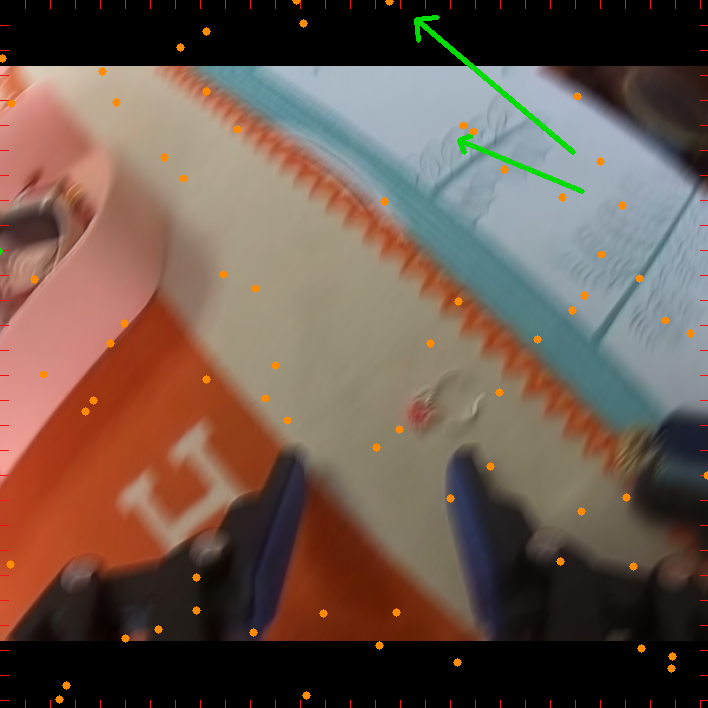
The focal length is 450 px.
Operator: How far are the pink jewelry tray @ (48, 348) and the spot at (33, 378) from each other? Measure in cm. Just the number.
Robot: 1.4
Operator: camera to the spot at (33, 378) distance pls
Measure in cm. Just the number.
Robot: 12.9
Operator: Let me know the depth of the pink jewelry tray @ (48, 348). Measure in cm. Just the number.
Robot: 12.6
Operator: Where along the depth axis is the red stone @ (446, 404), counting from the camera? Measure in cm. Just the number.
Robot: 13.8
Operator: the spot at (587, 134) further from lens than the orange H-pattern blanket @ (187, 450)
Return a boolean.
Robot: true
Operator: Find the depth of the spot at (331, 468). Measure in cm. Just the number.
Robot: 13.5
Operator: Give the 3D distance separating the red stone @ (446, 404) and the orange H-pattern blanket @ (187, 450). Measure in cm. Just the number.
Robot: 8.6
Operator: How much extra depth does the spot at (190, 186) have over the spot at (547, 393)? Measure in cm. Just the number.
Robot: 3.6
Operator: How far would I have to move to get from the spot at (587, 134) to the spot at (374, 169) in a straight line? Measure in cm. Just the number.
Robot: 10.4
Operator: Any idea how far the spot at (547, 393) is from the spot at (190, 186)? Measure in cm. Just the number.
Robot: 16.0
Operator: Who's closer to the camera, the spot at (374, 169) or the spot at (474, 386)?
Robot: spot at (474, 386)
